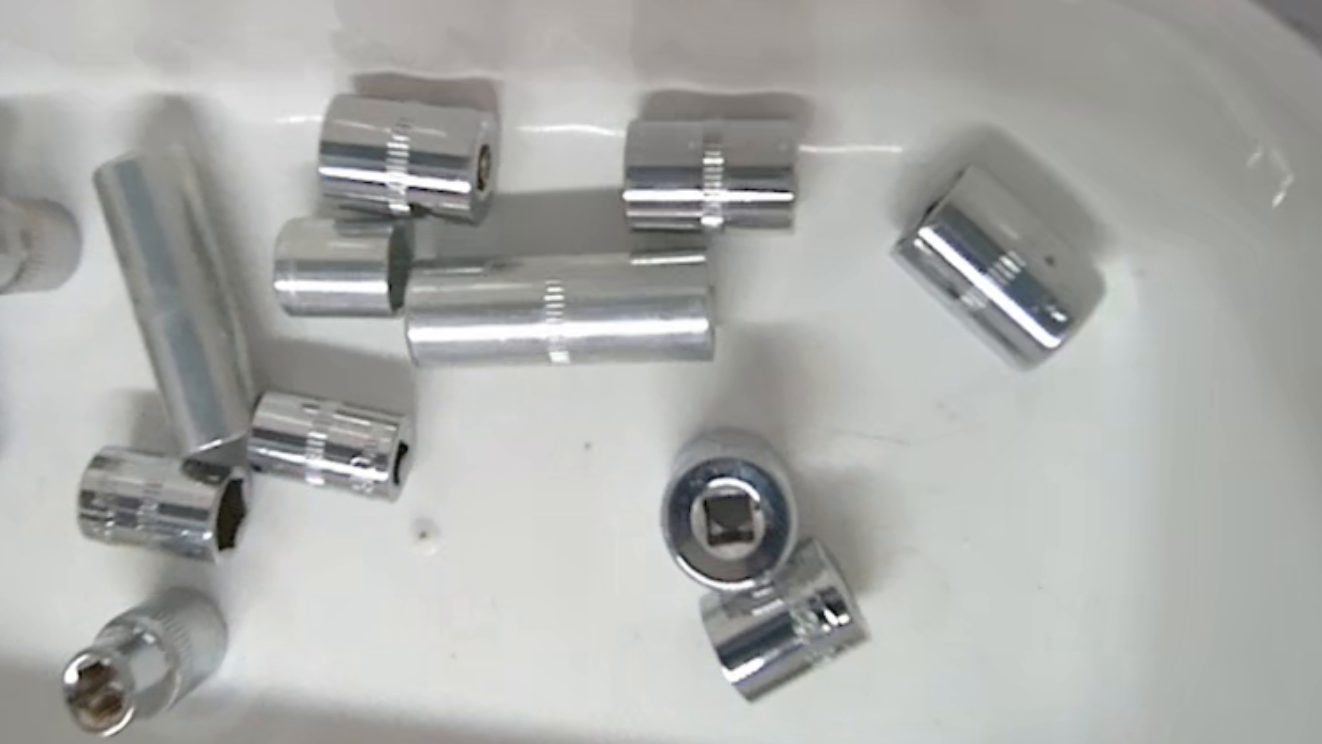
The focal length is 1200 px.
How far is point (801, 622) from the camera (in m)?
0.178
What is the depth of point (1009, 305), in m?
0.169
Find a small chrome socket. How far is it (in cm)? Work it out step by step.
Pixel: (159, 646)
Edges: (65, 701), (224, 621)
Size in the image = sqrt((224 - 65)^2 + (701 - 621)^2) = 178 px
True size: about 2.8 cm
Distance from the camera = focal length * true size / size in the image = 1200 * 2.8 / 178 = 18.9 cm
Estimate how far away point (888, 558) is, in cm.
18.9
